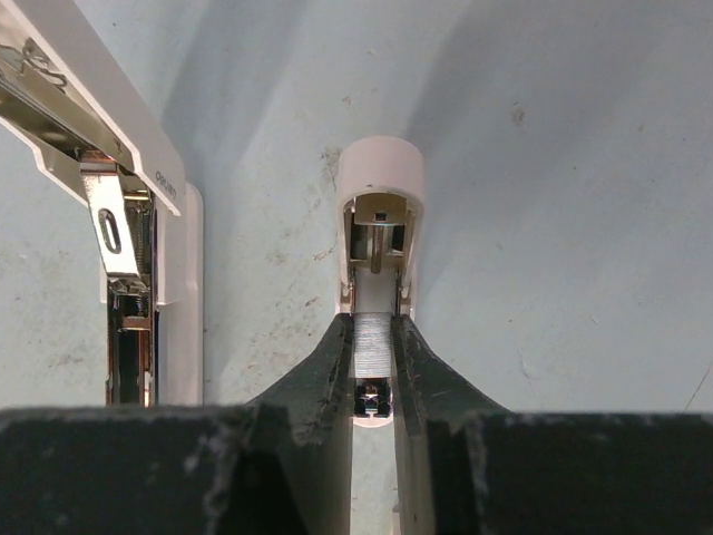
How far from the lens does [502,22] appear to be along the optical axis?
0.173m

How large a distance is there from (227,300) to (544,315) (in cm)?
12.1

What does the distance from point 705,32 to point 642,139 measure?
0.045 meters

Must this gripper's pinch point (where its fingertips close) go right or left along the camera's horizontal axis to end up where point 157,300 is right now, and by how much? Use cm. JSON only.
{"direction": "left", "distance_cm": 6.9}

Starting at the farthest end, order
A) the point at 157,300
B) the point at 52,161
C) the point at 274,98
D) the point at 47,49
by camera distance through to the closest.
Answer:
the point at 274,98 → the point at 157,300 → the point at 52,161 → the point at 47,49

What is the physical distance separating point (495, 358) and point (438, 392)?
0.107 m

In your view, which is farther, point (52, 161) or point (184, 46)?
point (184, 46)

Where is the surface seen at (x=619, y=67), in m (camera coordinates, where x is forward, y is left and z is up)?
(0.174, -0.098, 0.075)

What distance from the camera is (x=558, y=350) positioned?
0.183m

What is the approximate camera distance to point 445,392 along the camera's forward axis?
8.6 cm

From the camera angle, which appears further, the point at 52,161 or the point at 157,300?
the point at 157,300

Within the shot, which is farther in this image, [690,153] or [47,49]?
[690,153]

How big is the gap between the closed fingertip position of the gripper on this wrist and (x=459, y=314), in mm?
48

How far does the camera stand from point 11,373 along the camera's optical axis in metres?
0.189

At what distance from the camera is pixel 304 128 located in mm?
178

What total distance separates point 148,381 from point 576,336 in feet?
0.513

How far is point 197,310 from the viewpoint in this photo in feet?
0.584

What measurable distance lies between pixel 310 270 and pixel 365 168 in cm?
7.8

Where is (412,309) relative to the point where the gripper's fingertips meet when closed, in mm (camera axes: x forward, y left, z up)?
(21, -15, 3)

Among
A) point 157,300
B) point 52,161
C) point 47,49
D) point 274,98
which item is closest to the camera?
point 47,49

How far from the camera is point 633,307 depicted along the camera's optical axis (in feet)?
0.595

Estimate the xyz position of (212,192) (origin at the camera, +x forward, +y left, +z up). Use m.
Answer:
(0.181, 0.054, 0.028)

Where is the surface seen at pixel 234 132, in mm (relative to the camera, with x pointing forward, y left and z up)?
(179, 45, 50)

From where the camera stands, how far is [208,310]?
0.185m

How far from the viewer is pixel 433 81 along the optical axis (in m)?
0.176

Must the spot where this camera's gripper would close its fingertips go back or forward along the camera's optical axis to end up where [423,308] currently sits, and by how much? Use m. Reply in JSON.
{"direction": "forward", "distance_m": 0.034}

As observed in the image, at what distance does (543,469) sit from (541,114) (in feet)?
0.560
